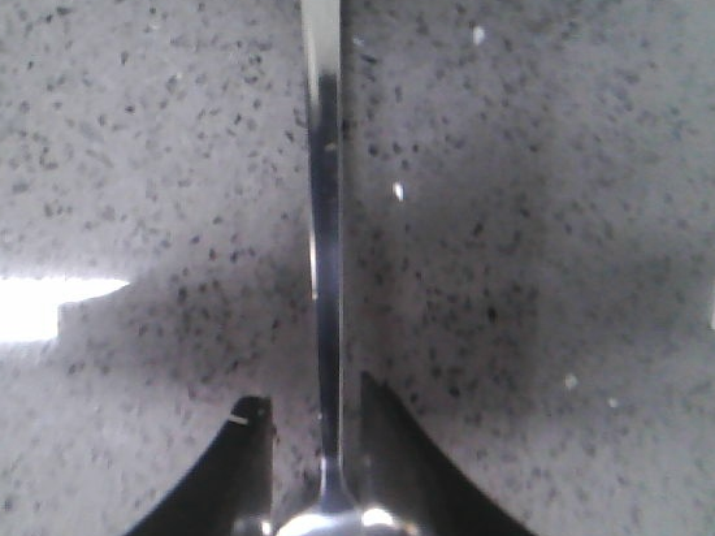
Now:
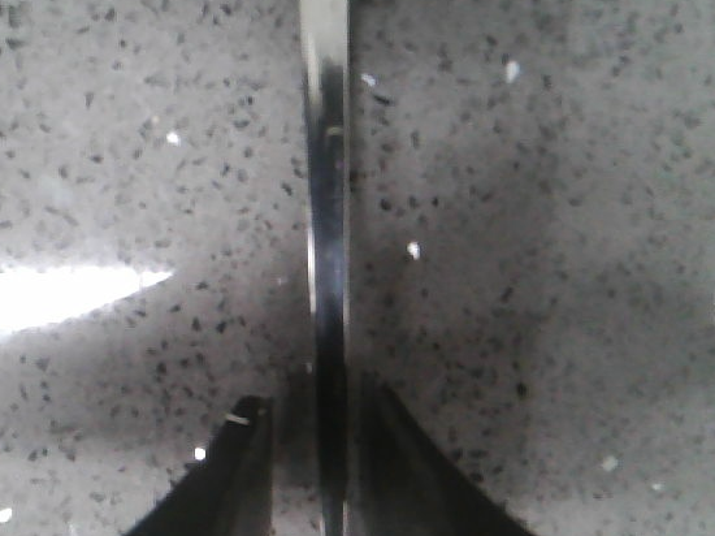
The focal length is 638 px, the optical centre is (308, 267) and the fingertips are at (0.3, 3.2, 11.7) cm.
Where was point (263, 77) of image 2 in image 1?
[269, 39]
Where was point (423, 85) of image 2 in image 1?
[403, 46]
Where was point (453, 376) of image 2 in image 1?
[432, 301]
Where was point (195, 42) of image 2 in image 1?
[213, 10]
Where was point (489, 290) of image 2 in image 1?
[462, 225]
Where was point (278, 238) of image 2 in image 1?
[282, 178]
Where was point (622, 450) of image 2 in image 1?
[581, 369]
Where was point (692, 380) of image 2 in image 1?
[640, 307]
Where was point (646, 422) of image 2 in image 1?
[601, 343]
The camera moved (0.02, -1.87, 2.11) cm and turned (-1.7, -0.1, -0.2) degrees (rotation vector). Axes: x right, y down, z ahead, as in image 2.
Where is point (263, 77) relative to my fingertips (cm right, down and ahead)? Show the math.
In image 1: (269, 39)
Lens distortion: small
Without the rotation = (269, 39) rotated by (1.7, 0.1, 0.2) degrees = (271, 17)
Disparity in y = 17 - 77 = -60 px
Pixels from centre = 17 - 267 = -250 px
Depth = (focal length × move down - pixels from centre × move ahead) / disparity = (638 × (-1.87) - (-250) × 2.11) / (-60) = (-1193.06 - (-527.5)) / (-60) = -665.56 / (-60) = 11.1 cm
Right of the camera = (x - centre x) × depth / focal length = (263 - 308) × 11.1 / 638 = -0.8 cm
Down from the camera = (y - centre y) × depth / focal length = (77 - 267) × 11.1 / 638 = -3.3 cm
Offset = (right, down, depth) - fingertips = (-0.8, -3.3, 11.1) - (0.3, 3.2, 11.7) = (-1.1, -6.5, -0.6) cm
Would closing now pinch that exact spot? no
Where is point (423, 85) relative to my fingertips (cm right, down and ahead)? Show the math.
In image 1: (403, 46)
Lens distortion: small
Without the rotation = (403, 46) rotated by (1.7, 0.1, 0.2) degrees = (406, 25)
Disparity in y = 25 - 85 = -60 px
Pixels from centre = 25 - 267 = -242 px
Depth = (focal length × move down - pixels from centre × move ahead) / disparity = (638 × (-1.87) - (-242) × 2.11) / (-60) = (-1193.06 - (-510.62)) / (-60) = -682.44 / (-60) = 11.4 cm
Right of the camera = (x - centre x) × depth / focal length = (423 - 308) × 11.4 / 638 = 2.1 cm
Down from the camera = (y - centre y) × depth / focal length = (85 - 267) × 11.4 / 638 = -3.3 cm
Offset = (right, down, depth) - fingertips = (2.1, -3.3, 11.4) - (0.3, 3.2, 11.7) = (1.8, -6.5, -0.3) cm
Would closing now pinch that exact spot? no
